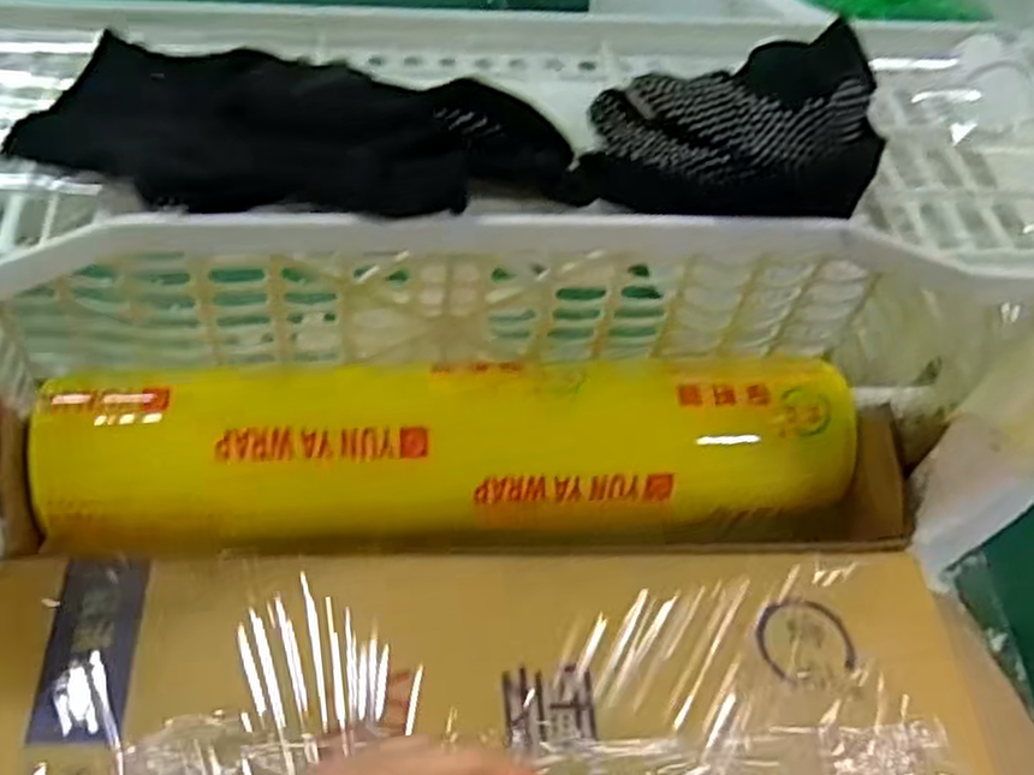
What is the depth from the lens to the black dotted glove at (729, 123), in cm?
33.6
